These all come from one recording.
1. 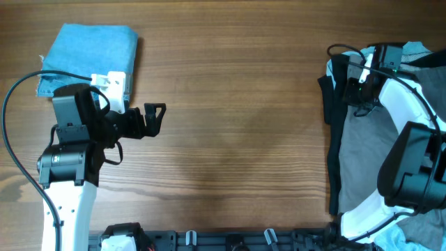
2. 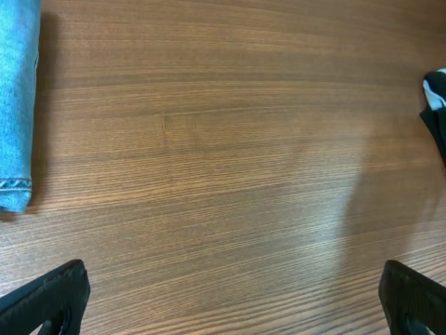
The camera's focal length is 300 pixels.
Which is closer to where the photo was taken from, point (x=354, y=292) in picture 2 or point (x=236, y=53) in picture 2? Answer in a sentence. Of point (x=354, y=292) in picture 2 and point (x=236, y=53) in picture 2, the one in front from the camera's view is point (x=354, y=292) in picture 2.
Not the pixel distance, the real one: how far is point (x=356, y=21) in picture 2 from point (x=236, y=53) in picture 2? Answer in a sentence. A straight line from point (x=356, y=21) in picture 2 to point (x=236, y=53) in picture 2 would be 10.7 inches long.
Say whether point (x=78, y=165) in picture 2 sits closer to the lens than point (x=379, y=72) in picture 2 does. yes
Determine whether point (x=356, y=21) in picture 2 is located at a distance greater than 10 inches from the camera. yes
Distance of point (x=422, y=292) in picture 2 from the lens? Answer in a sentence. The depth of point (x=422, y=292) in picture 2 is 2.8 inches.
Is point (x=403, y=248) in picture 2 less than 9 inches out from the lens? no
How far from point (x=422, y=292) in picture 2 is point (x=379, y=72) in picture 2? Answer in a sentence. The distance separating point (x=379, y=72) in picture 2 and point (x=422, y=292) in picture 2 is roughly 20.7 inches.
